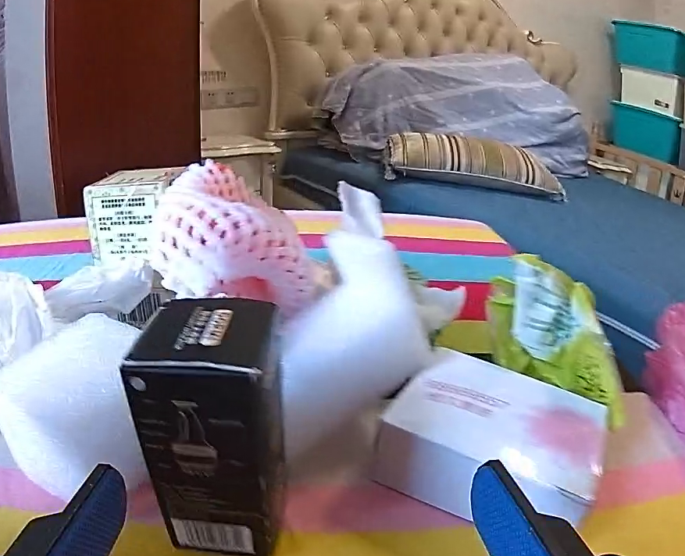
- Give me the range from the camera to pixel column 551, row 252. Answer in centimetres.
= 95.5
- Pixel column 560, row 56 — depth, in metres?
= 2.605
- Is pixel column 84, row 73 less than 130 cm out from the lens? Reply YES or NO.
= YES.
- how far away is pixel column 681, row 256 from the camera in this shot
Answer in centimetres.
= 103.7
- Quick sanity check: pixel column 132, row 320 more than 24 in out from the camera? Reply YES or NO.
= NO.
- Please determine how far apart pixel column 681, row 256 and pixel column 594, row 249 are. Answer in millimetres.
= 337
